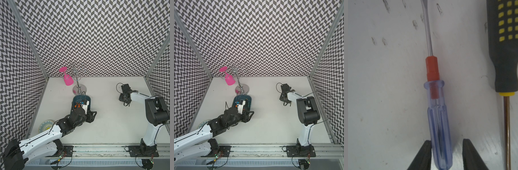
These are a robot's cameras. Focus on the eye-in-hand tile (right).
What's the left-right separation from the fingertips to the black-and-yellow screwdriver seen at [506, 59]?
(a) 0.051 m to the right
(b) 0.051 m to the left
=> a
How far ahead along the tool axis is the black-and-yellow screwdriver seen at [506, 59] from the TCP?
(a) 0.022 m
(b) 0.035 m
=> a
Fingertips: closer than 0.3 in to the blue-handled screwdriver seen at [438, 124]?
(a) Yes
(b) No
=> b
